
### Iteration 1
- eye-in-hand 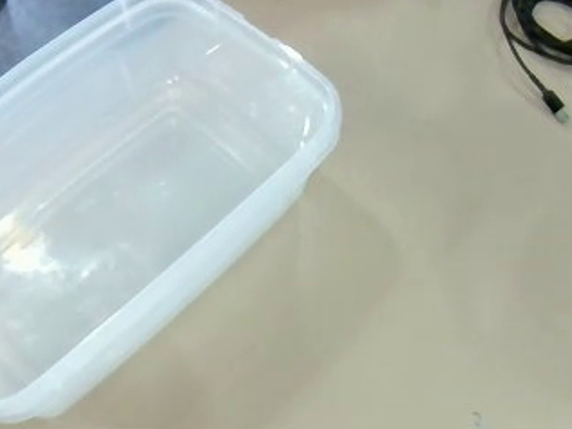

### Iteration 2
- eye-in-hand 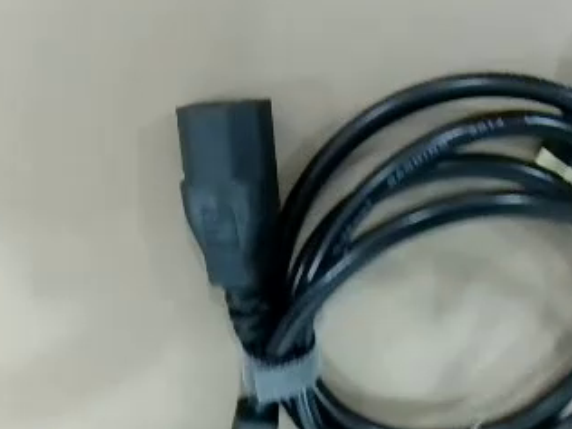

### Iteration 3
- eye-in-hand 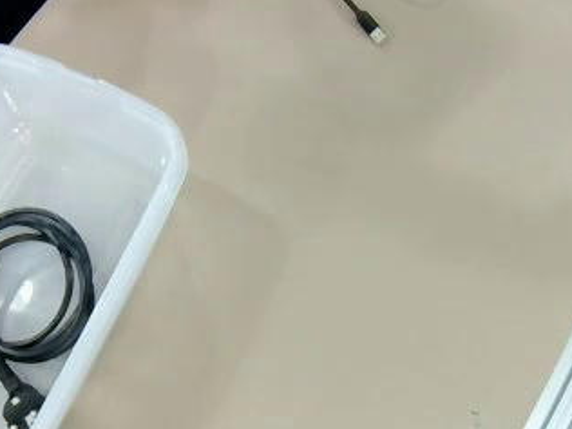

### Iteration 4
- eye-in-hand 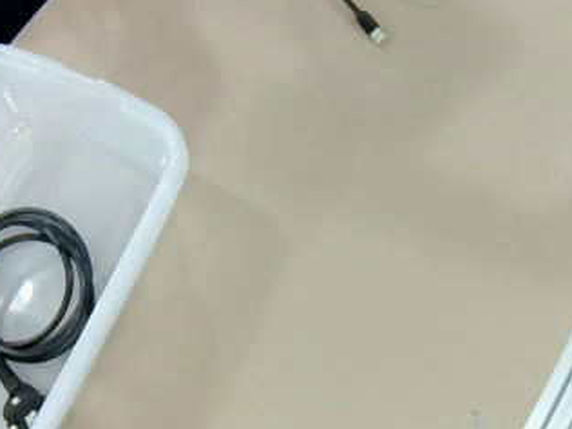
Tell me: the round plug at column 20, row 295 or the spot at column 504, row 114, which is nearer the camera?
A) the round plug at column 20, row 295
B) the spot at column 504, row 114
A) the round plug at column 20, row 295
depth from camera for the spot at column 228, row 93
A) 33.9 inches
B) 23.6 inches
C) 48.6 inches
B) 23.6 inches
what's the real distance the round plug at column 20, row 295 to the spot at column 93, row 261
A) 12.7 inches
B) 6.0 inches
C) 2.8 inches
C) 2.8 inches
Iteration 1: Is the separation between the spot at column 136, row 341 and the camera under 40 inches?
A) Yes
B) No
A) Yes
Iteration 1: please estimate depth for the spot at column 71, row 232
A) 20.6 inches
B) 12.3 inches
A) 20.6 inches
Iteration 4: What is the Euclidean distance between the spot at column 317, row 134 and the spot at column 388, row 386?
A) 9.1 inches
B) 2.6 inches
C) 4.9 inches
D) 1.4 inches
A) 9.1 inches
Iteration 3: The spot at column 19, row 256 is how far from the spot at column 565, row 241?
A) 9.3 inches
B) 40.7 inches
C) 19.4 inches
C) 19.4 inches
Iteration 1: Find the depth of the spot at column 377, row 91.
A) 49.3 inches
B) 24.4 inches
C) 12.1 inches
B) 24.4 inches
